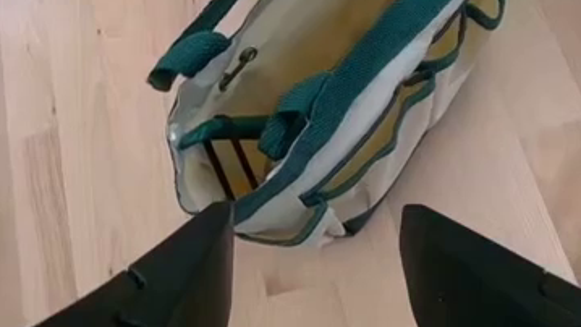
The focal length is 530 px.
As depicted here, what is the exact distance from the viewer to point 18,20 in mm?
453

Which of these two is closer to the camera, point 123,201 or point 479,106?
point 479,106

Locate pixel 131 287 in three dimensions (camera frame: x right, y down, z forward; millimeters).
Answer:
(-21, 16, 69)

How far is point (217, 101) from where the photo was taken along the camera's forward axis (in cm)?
22.7

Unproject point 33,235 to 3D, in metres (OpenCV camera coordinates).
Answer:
(-0.199, 0.056, 0.402)

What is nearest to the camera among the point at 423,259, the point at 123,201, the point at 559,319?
the point at 559,319

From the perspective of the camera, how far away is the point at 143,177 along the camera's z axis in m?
0.393

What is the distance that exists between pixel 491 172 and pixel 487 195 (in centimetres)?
1.5

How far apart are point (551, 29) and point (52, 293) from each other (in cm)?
39.9

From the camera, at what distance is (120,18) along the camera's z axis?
0.430 m

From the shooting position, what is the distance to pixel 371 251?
0.346 m

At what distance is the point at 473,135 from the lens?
0.348m

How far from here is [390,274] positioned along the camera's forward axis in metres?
0.341

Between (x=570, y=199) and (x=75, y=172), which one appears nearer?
(x=570, y=199)

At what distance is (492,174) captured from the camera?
13.42 inches

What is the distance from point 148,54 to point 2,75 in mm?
139

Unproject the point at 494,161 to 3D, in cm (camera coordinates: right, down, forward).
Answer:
(13.1, -0.2, 34.2)

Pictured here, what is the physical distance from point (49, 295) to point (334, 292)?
21.1 cm

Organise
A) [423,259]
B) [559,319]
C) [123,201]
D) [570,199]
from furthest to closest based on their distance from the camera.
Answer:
1. [123,201]
2. [570,199]
3. [423,259]
4. [559,319]

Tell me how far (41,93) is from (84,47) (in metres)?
0.053

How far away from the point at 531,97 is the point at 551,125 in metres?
0.021

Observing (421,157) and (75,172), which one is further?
(75,172)

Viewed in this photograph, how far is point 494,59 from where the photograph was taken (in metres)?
0.356
